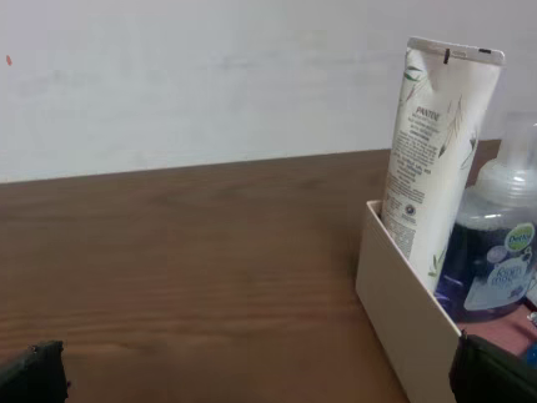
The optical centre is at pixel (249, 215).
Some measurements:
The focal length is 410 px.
Prompt: Roughly where is the white tube relative to the camera, in metres? Use x forward, y right, z down for the axes and give x, y, z.
Response: (0.234, 0.117, -0.082)

Prompt: in camera coordinates (x forward, y right, z down), what is the position of the bottle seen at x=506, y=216? use metres.
Response: (0.276, 0.176, 0.001)

